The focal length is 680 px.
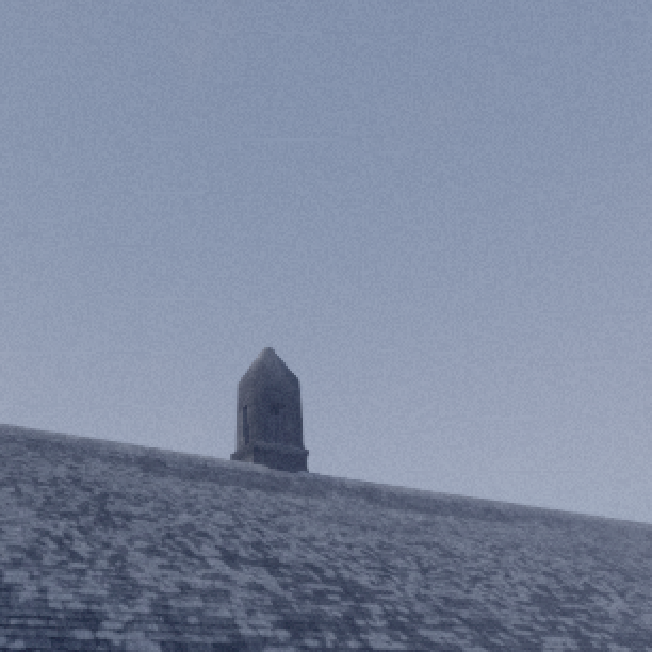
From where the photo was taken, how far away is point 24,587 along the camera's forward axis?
9633 mm

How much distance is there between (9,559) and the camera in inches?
400

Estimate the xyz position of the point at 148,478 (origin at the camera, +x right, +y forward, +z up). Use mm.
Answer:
(-4351, 15789, -3788)

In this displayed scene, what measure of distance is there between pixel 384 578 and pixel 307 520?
2.64 metres

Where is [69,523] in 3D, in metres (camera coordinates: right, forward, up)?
(-4.95, 12.07, -3.83)

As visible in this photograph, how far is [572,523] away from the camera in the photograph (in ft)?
81.7

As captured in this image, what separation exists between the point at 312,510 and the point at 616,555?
11.1m

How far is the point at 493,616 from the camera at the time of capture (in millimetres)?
15128

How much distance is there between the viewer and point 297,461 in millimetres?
19847

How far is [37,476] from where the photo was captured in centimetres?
1360

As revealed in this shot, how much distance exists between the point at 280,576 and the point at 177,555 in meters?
2.18

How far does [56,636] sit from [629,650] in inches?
515

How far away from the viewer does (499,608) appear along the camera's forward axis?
15.7 m

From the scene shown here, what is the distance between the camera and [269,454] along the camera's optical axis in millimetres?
19375

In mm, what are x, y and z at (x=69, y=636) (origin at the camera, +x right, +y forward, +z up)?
(-3764, 8950, -4601)

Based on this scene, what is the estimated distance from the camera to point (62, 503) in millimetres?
12769

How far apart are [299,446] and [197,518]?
20.0ft
